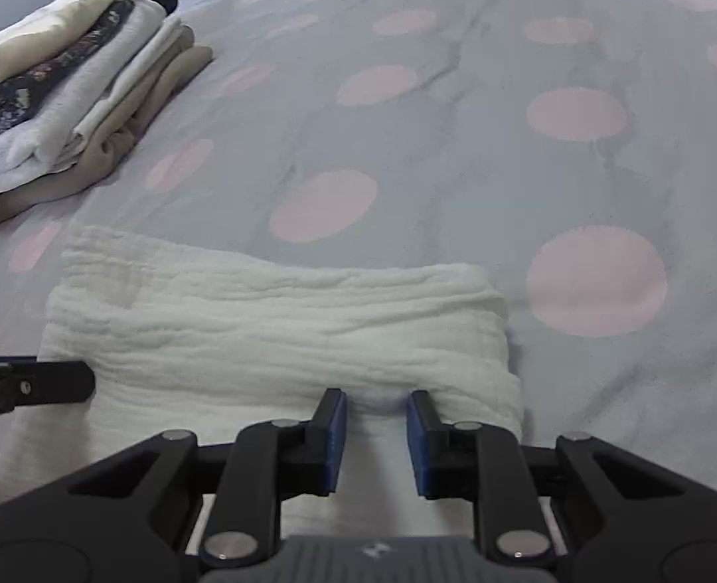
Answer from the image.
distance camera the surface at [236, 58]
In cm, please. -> Maybe 58.3 centimetres.
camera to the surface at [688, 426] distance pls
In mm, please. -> Around 171 millimetres.
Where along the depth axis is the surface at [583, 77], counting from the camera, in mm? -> 342 millimetres or so.
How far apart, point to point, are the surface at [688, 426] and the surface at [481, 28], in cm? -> It comes to 41.9 centimetres.
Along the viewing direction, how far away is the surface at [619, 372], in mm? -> Close to 198 millimetres.
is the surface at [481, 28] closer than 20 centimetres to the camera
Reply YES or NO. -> NO
